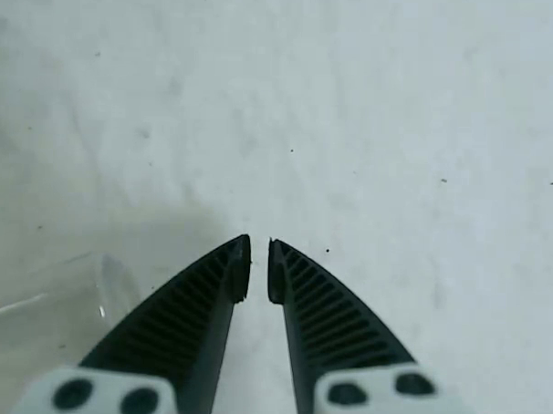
Straight-line distance, the white table at (391, 97) to the surface at (68, 121): 12 cm.
From where the picture was taken, the white table at (391, 97) is about 16 cm away.
From the lens, the surface at (253, 104) is about 16 cm away.
Seen from the camera, the surface at (242, 334) lies at a depth of 15 cm.
The estimated depth of the surface at (34, 90) from the camera is 15 cm.
The camera sees the surface at (66, 106) at a depth of 15 cm.
The distance between the lens and the surface at (283, 88) is 16 cm.
The camera's distance to the surface at (449, 27) comes out to 17 cm.
